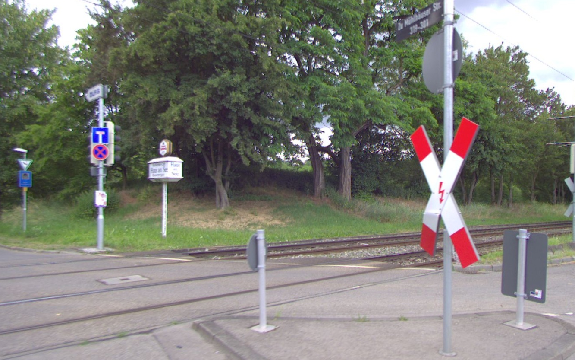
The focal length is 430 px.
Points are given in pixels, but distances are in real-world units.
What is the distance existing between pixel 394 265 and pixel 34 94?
35774 mm

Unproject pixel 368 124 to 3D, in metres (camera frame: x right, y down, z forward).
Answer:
(5.02, -3.30, 26.32)

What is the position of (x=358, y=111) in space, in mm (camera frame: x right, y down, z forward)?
(3539, -3256, 21124)

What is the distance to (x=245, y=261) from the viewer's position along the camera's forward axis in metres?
10.1

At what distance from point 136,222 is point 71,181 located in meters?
9.96

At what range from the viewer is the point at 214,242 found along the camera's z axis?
557 inches

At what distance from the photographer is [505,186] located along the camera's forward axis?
4144 centimetres

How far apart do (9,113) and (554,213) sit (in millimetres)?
46416

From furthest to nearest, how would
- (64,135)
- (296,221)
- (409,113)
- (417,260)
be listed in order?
(64,135) > (409,113) > (296,221) > (417,260)

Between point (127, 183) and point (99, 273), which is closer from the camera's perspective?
point (99, 273)

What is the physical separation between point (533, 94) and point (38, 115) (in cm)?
3716

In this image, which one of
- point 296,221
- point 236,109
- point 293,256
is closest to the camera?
point 293,256

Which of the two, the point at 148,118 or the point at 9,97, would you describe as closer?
the point at 148,118

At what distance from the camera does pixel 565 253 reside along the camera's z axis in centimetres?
1109

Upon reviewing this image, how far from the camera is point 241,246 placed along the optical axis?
13.9 metres

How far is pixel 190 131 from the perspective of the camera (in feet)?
57.8

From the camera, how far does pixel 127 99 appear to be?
17917 mm

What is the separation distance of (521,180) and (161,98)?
4316 cm

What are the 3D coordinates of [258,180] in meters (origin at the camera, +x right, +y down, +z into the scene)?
(-1.85, 0.05, 27.93)

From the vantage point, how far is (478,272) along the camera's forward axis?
9434 millimetres

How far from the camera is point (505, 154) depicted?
1241 inches

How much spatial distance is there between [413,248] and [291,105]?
8689 mm
